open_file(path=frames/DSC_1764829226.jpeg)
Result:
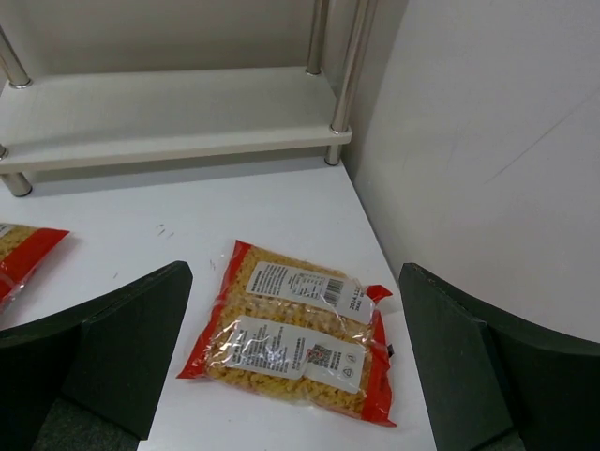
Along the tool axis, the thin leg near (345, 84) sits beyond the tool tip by 38.4 centimeters.
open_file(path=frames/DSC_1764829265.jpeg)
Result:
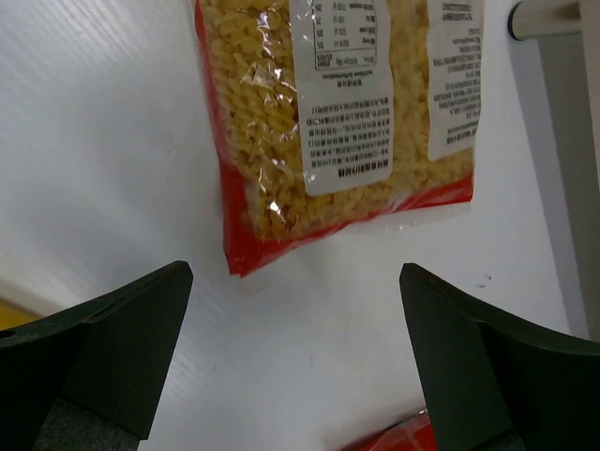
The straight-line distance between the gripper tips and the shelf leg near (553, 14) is 22.7 centimeters.
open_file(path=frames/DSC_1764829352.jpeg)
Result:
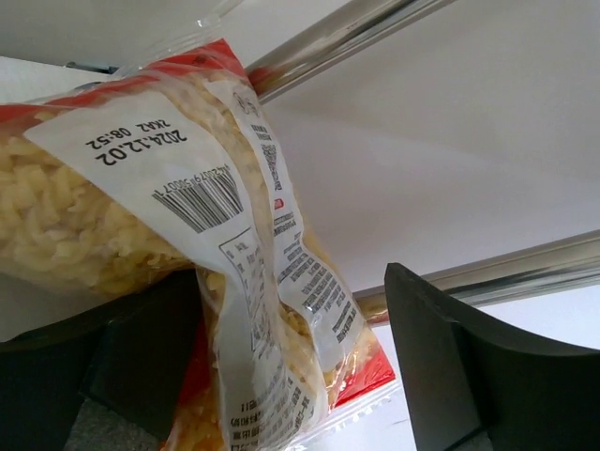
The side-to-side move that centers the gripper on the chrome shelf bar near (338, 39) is 2.2 centimeters right.
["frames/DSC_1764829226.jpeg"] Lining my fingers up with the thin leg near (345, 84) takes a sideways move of 5.4 centimeters right.
